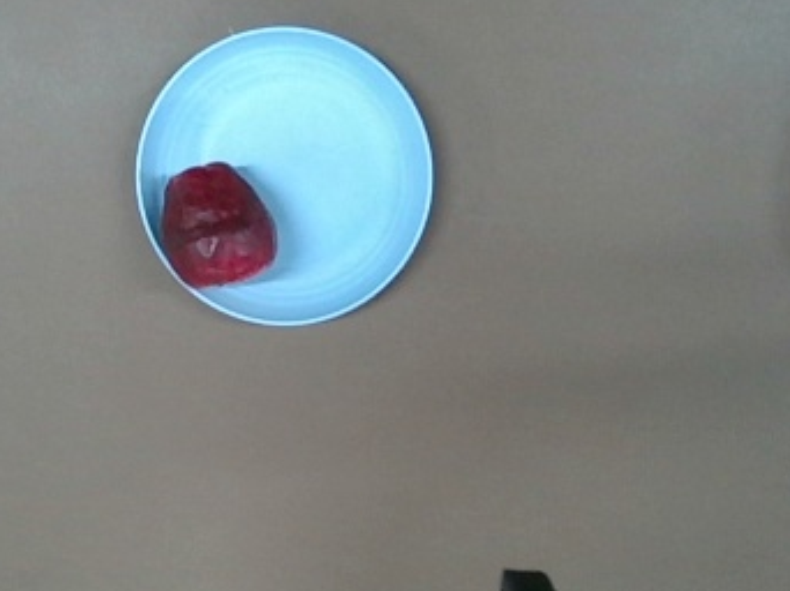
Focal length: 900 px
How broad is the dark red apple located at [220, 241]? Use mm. 71
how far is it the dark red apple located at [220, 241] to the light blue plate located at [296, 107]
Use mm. 112
